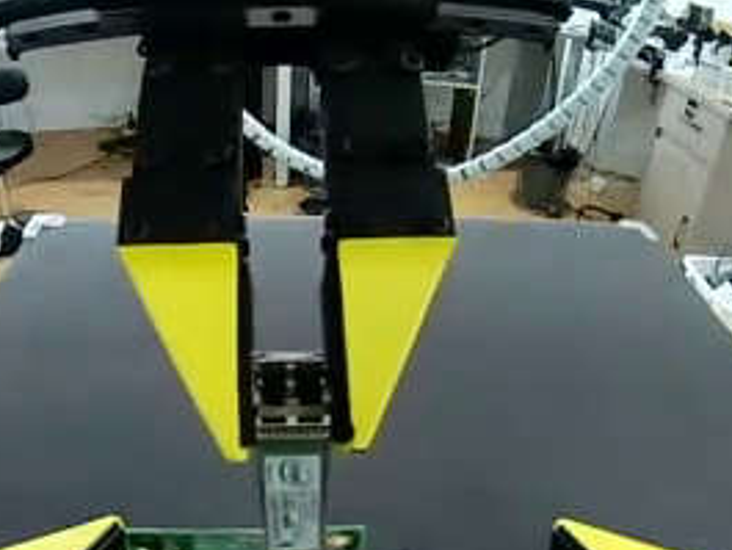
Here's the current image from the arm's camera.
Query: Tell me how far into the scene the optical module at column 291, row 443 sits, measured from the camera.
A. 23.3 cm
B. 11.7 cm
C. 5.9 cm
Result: B
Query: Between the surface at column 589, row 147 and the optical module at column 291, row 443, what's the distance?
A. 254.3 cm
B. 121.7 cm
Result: A
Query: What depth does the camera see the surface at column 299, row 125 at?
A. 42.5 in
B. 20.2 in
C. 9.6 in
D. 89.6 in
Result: D
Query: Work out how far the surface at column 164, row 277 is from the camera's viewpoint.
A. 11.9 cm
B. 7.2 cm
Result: A
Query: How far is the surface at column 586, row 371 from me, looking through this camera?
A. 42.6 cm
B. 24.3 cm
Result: A
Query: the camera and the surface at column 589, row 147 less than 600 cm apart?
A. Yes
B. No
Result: A
